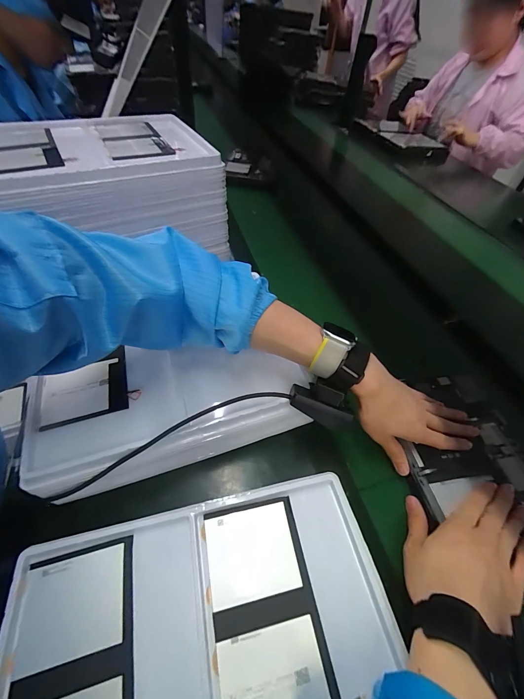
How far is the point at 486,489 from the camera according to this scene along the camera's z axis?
34.3 centimetres

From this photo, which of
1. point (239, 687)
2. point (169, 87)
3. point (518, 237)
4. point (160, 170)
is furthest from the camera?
point (169, 87)

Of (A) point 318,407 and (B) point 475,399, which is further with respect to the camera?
(B) point 475,399

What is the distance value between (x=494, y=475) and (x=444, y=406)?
9.3cm

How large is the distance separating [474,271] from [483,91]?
109.5 cm

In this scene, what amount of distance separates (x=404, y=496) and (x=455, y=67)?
1.816 metres

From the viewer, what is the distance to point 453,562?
27.2cm

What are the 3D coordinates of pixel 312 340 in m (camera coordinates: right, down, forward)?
(0.052, -0.009, 0.315)

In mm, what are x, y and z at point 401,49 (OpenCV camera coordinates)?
(761, -1637, 1661)

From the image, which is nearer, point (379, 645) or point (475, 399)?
point (379, 645)

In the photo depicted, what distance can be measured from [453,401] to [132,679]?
454 millimetres

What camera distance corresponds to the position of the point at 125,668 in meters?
0.246

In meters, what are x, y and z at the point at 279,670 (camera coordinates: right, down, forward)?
(0.014, 0.259, 0.245)

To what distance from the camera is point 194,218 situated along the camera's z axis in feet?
1.624

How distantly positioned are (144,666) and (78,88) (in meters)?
1.286

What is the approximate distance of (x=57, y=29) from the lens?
0.608 meters

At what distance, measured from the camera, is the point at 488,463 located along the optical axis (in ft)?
1.222

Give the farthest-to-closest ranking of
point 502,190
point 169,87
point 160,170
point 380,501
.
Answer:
point 502,190
point 169,87
point 160,170
point 380,501

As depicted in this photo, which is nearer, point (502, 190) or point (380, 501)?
point (380, 501)

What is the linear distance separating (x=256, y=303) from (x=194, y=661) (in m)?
0.310

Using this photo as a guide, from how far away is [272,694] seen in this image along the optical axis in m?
0.236

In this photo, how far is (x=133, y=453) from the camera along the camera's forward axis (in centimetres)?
31.3

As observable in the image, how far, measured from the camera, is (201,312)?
300 millimetres
